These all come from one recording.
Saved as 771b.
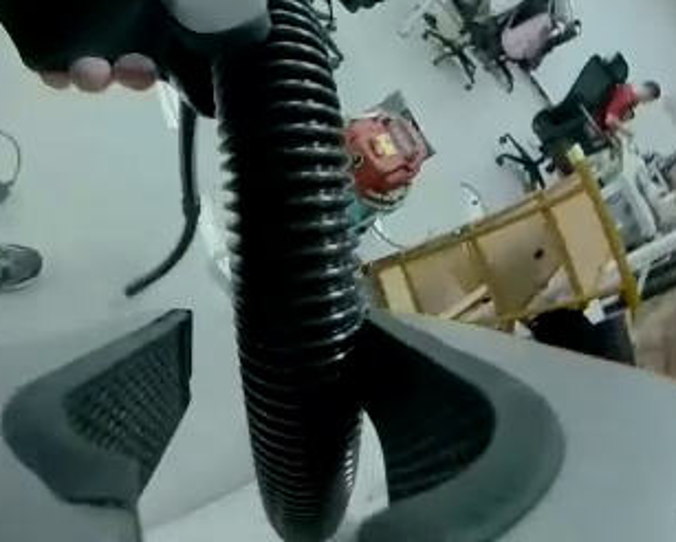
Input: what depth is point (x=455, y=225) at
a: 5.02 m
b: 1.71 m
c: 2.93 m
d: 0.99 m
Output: b
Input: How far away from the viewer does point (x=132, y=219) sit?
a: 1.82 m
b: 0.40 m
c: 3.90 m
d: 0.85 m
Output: d
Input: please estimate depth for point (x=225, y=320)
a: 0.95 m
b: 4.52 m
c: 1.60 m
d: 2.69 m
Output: a
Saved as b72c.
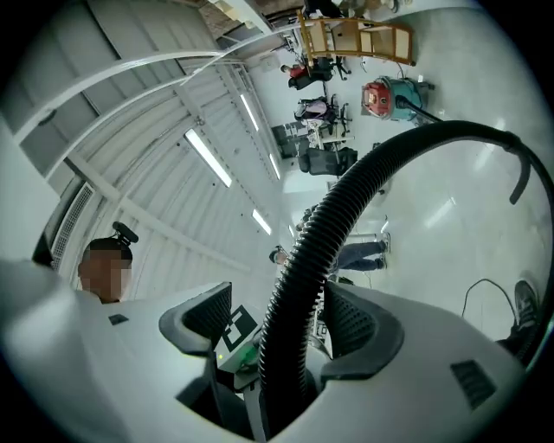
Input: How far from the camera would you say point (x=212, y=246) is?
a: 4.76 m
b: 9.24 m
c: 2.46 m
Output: c
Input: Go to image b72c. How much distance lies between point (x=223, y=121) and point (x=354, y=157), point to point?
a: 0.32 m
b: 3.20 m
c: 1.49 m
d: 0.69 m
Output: b
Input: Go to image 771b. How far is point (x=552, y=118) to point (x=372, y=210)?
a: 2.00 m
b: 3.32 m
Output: a
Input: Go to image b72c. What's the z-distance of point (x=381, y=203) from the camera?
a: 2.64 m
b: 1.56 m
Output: b
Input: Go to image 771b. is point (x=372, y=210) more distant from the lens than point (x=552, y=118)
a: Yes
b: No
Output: b
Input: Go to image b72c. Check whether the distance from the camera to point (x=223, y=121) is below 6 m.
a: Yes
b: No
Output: a
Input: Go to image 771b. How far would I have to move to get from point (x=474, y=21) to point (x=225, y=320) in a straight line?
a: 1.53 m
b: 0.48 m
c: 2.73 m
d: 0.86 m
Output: c
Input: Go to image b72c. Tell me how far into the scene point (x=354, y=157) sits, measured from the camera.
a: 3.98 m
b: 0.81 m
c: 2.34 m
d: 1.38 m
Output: d
